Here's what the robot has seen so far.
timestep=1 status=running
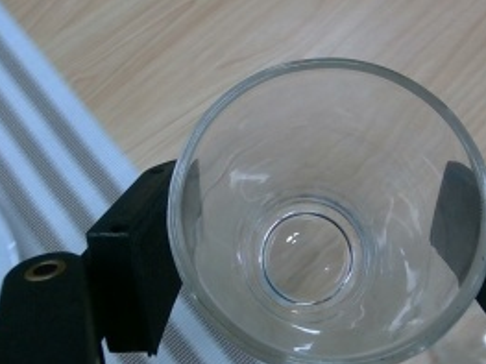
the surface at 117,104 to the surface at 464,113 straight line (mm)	231
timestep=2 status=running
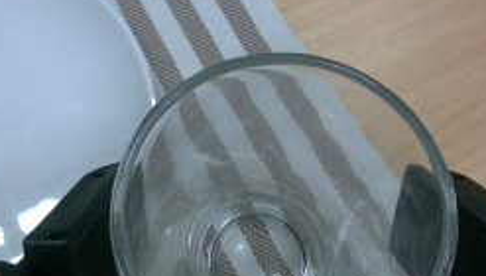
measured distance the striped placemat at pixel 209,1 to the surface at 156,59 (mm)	43
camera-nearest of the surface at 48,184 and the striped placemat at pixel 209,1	surface at 48,184
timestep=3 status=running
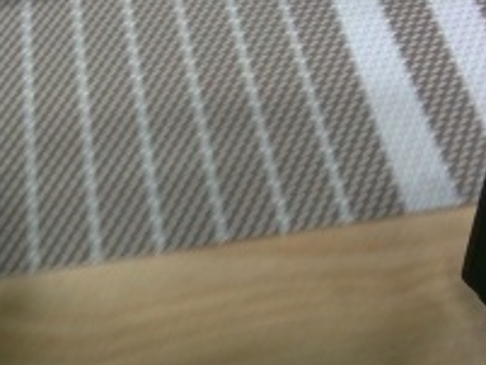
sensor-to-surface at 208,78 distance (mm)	122
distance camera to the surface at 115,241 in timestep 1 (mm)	74
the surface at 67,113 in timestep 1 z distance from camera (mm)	278
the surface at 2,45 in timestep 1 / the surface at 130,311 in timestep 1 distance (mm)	294
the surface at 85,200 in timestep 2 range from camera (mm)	83
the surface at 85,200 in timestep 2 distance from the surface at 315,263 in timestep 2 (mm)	111
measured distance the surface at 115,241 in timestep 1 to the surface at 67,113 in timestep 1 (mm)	232
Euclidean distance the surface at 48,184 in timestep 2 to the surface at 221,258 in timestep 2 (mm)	85
